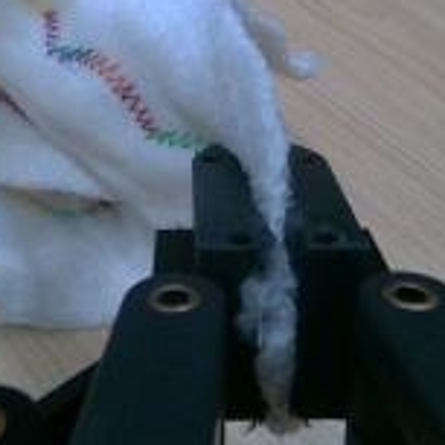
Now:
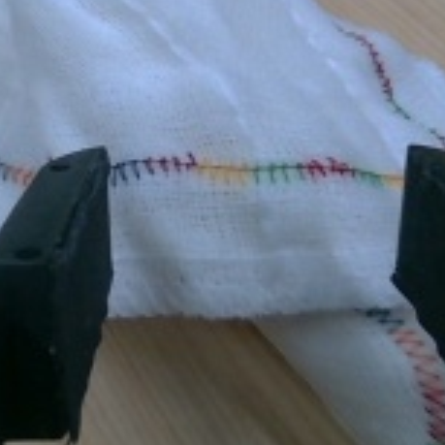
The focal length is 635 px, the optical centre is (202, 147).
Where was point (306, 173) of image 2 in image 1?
moved
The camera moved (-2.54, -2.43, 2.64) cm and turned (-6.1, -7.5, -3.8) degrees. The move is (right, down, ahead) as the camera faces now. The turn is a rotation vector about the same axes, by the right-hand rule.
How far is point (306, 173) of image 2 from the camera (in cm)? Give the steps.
Same point in image 1: it moved, so can't triangulate
Depth by eye: about 12.5 cm
